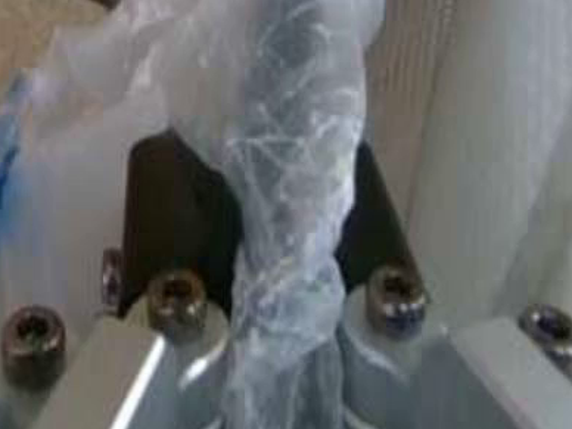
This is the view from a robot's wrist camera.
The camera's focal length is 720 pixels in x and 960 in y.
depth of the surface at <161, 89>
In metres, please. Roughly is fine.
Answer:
Roughly 0.14 m from the viewpoint.
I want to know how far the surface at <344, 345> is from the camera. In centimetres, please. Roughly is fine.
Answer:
The camera is 10 cm from the surface at <344, 345>.
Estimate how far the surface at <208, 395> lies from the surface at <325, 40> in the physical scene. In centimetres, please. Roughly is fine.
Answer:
Approximately 5 cm.
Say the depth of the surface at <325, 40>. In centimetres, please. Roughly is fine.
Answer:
I'd estimate 12 cm.
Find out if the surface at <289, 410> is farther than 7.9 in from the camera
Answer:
no
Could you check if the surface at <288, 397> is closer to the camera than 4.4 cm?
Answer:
no
